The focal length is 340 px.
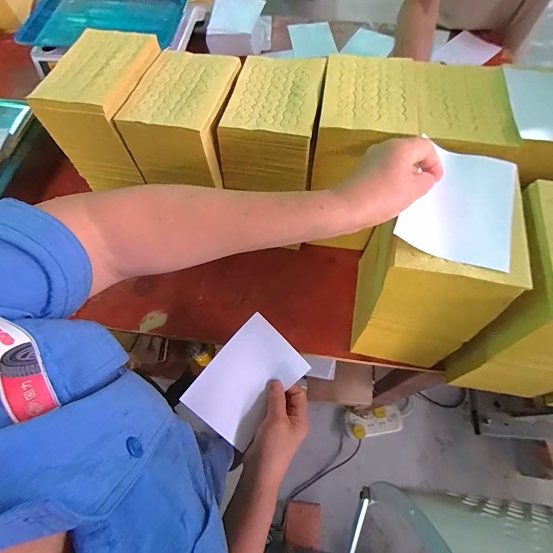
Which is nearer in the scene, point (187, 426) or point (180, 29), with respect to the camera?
point (187, 426)

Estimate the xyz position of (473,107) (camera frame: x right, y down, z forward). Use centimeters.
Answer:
(24.9, -21.3, 42.4)

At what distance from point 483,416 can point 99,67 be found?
1316mm

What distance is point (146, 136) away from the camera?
1.424ft

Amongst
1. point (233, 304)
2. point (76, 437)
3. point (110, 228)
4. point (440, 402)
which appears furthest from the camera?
point (440, 402)

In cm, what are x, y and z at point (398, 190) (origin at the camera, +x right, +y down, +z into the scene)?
(10.8, -7.7, 29.8)

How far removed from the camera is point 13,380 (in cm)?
20.1

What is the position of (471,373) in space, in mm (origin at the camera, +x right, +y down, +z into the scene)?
(250, 124, 430)

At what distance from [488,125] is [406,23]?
0.425m

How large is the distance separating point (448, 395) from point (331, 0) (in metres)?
1.696

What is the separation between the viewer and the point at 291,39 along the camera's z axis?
2.841ft

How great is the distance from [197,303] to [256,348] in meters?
0.142

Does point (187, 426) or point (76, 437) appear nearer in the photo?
point (76, 437)

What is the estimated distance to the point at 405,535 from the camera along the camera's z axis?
116.4 centimetres

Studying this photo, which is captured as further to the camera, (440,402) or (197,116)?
(440,402)

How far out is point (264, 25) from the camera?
0.869 meters

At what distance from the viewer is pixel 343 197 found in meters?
0.296

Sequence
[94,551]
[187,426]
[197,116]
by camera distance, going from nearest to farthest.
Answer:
[94,551], [187,426], [197,116]

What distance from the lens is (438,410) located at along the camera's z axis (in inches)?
53.15

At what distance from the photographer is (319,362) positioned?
816mm

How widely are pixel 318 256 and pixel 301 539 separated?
2.895 ft

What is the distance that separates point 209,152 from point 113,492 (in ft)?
1.247

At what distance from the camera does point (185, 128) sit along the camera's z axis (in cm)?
40.6
